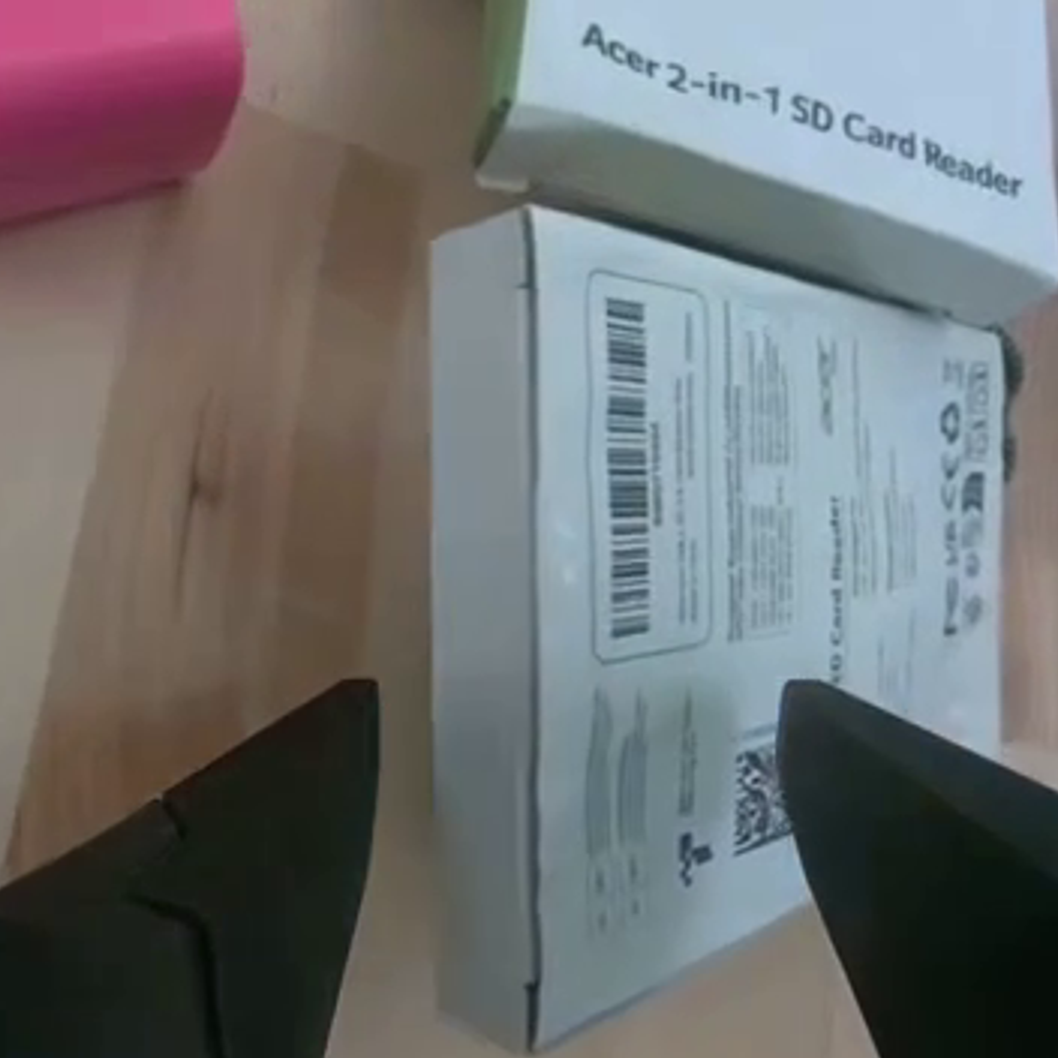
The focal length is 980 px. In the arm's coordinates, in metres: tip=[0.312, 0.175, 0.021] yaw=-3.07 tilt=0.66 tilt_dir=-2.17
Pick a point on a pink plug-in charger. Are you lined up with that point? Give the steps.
Pink plug-in charger: pixel (19, 109)
Going straight down, the gripper lands at: (583, 713)
Error right in the picture ≈ -0.061 m
Error up in the picture ≈ 0.063 m
Picture right, in the arm's axes = (cos(yaw), sin(yaw)) = (cos(-3.07), sin(-3.07)) = (-0.997, -0.072)
Picture up, in the arm's axes = (-sin(yaw), cos(yaw)) = (0.072, -0.997)
Move = error right · picture right + error up · picture up = -0.061 · (-0.997, -0.072) + 0.063 · (0.072, -0.997) = (0.065, -0.058) m
Target = tip + move = (0.312, 0.175) + (0.065, -0.058) = (0.377, 0.117) m
Length of the move = √(0.065² + (-0.058)²) = 0.087 m
Lined up (within 0.02 m)? 0.087 ≥ 0.02, so no
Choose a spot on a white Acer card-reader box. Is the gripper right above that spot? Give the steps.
White Acer card-reader box: pixel (731, 602)
Going straight down, the gripper lands at: (583, 713)
Error right in the picture ≈ 0.018 m
Error up in the picture ≈ 0.013 m
Picture right, in the arm's axes = (cos(yaw), sin(yaw)) = (cos(-3.07), sin(-3.07)) = (-0.997, -0.072)
Picture up, in the arm's axes = (-sin(yaw), cos(yaw)) = (0.072, -0.997)
Move = error right · picture right + error up · picture up = 0.018 · (-0.997, -0.072) + 0.013 · (0.072, -0.997) = (-0.017, -0.014) m
Target = tip + move = (0.312, 0.175) + (-0.017, -0.014) = (0.295, 0.161) m
Length of the move = √((-0.017)² + (-0.014)²) = 0.022 m
Lined up (within 0.02 m)? 0.022 ≥ 0.02, so no
